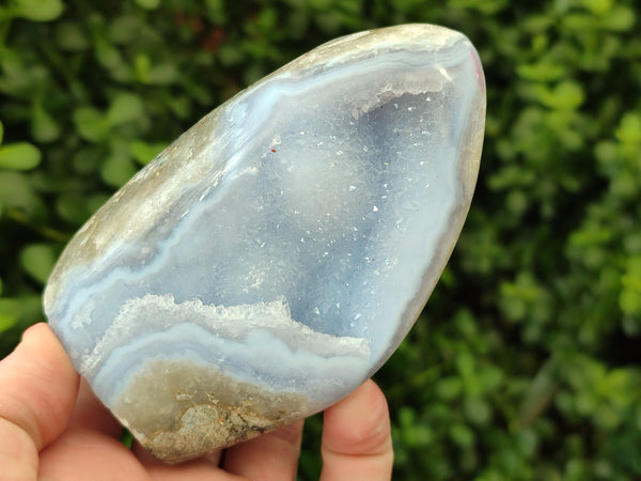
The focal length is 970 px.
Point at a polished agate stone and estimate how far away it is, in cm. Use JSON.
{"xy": [278, 243], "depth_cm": 21.5}
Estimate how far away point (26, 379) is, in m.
0.210
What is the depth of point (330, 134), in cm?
21.5
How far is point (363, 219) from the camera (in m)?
0.219
